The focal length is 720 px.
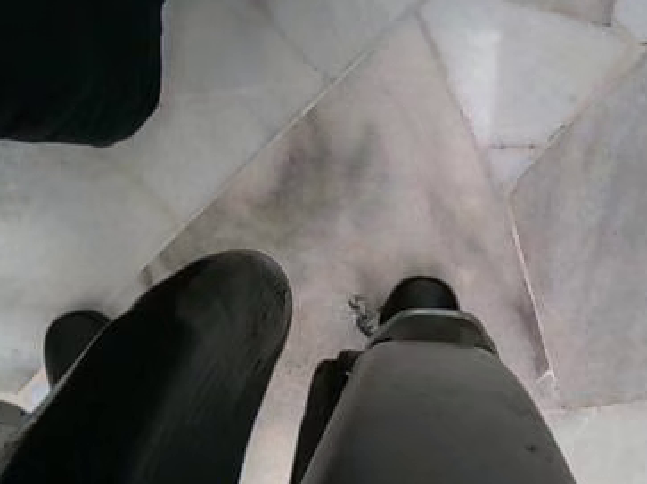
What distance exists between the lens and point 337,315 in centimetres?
62.2

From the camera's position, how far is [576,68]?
601 millimetres

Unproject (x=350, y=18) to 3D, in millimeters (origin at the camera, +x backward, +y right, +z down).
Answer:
(-619, 24, -189)

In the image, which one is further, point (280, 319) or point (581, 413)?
point (581, 413)

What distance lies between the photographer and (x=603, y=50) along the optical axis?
0.599 meters

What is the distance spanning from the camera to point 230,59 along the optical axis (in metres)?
0.628

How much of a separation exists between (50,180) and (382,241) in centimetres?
28.5

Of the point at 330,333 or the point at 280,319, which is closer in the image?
the point at 280,319

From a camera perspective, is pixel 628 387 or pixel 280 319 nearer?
pixel 280 319

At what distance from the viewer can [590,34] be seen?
600mm

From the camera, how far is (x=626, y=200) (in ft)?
1.963

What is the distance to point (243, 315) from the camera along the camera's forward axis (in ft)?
0.300

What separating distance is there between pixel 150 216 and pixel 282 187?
4.51 inches

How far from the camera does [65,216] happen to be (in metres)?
0.642

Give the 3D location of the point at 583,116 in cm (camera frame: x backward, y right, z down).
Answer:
(-60.1, 22.5, -10.9)

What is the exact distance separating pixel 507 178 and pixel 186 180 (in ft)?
0.898

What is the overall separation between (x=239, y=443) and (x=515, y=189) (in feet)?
1.815

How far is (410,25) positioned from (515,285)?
9.46 inches

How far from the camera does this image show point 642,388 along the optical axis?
1.963ft

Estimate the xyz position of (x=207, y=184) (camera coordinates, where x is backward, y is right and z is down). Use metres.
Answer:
(-0.632, -0.096, -0.049)

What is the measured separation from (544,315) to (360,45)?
28.1 cm
